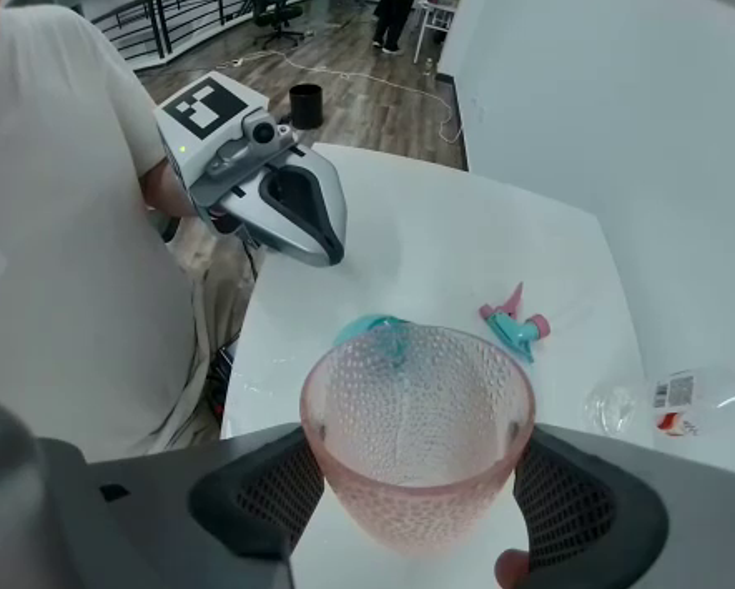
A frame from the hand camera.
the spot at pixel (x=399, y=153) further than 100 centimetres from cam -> yes
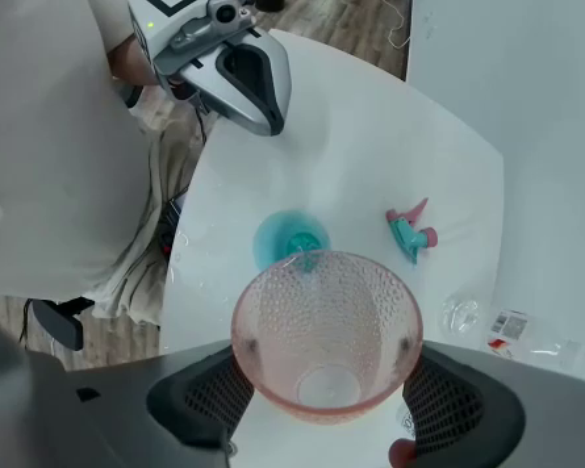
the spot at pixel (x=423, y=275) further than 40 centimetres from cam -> no
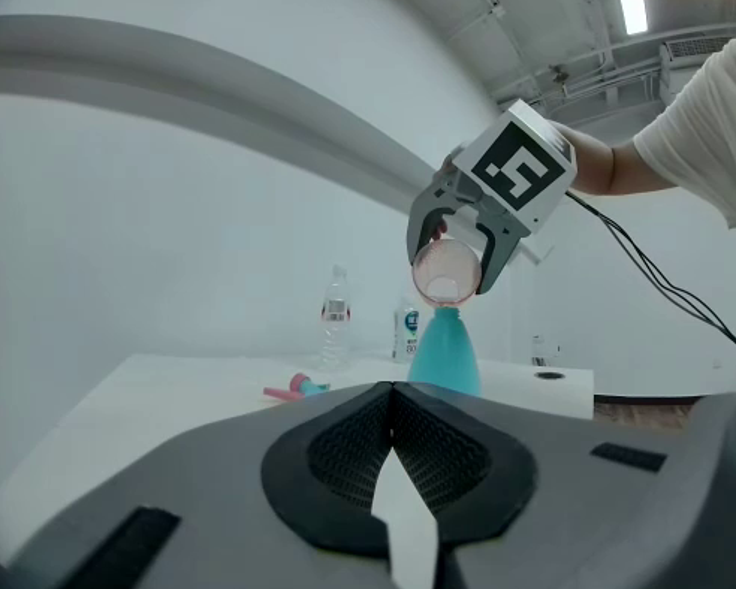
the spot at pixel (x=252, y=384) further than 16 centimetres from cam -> yes
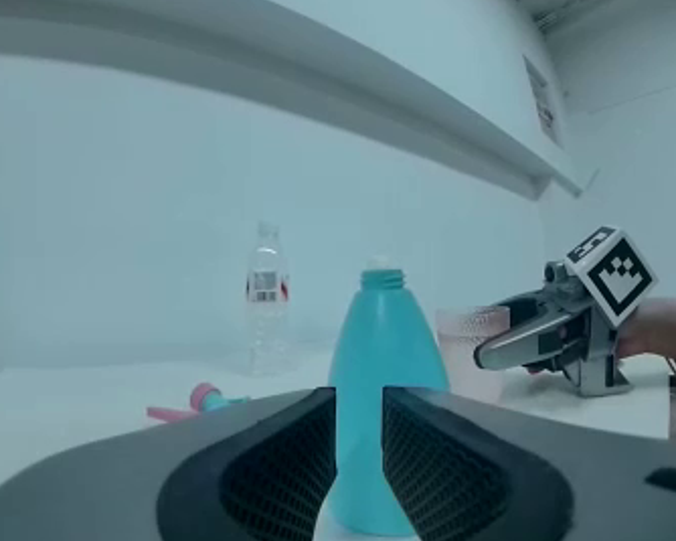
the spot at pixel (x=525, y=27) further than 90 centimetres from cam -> yes
